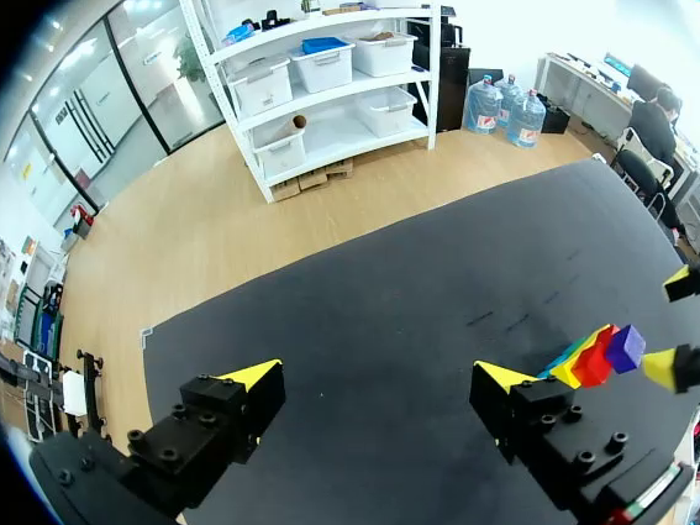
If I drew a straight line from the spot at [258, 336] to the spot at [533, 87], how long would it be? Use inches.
110.2 in

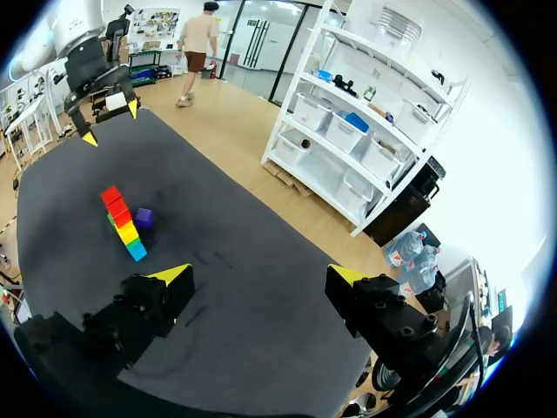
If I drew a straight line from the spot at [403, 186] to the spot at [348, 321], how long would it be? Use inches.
53.5 in

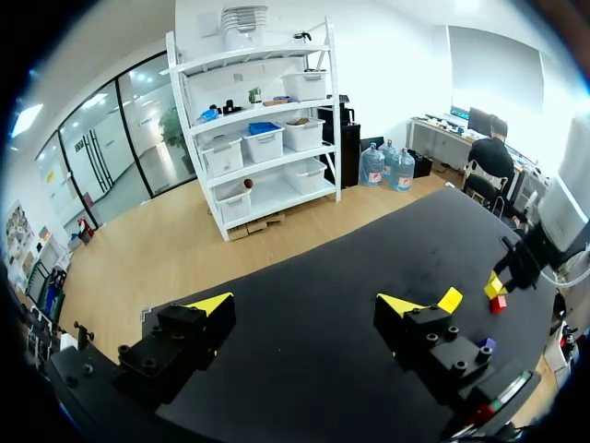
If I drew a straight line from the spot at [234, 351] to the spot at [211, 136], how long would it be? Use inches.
62.6 in

